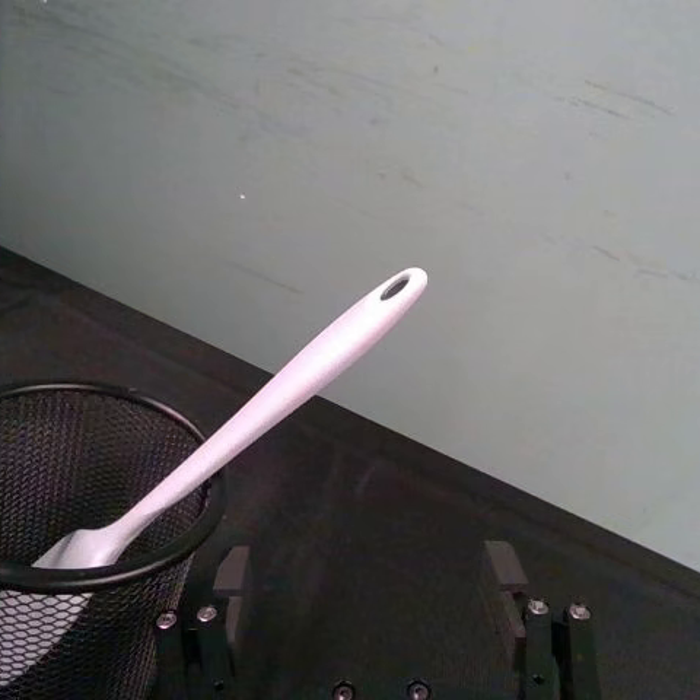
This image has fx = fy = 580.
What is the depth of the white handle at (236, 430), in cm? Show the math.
Real span ≈ 13.3 cm
Edge pixels: (115, 532), (425, 274)
Apparent span = √((425 − 115)² + (532 − 274)²) = 403 px
Distance from the camera = focal length × real span / apparent span = 580 × 13.3 / 403 = 19.1 cm
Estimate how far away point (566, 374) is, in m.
0.701
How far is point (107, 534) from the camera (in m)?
0.193
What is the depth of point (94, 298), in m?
0.461
